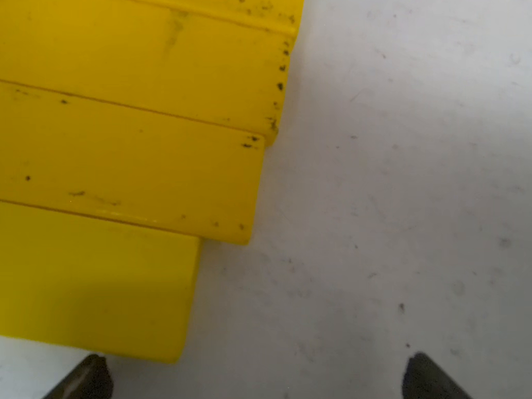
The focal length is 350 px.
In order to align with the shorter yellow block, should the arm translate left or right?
left
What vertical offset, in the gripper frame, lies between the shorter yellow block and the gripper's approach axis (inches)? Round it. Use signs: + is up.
1
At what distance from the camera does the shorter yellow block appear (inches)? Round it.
3
